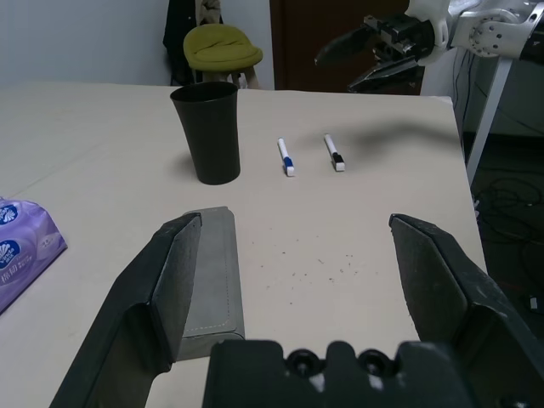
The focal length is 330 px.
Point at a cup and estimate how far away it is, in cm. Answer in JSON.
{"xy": [206, 133], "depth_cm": 38.9}
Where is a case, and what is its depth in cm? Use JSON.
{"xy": [212, 271], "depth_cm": 27.9}
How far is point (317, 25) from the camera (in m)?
2.018
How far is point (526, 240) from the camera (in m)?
1.307
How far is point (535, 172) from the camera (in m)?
1.683
